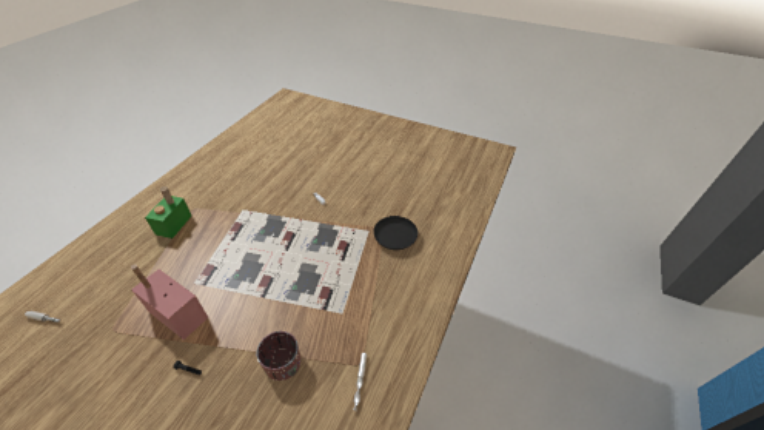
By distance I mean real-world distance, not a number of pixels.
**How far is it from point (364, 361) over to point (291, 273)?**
0.234 meters.

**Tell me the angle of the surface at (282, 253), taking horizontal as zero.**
0 degrees.

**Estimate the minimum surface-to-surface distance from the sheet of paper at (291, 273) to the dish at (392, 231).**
0.017 meters.

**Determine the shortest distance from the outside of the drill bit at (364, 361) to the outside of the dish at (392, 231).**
0.225 meters.

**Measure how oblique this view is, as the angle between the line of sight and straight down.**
45 degrees.

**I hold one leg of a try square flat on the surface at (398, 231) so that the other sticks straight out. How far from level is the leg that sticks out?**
89 degrees.

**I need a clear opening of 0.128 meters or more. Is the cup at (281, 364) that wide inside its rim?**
No.

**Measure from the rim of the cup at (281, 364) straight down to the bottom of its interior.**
0.043 meters.

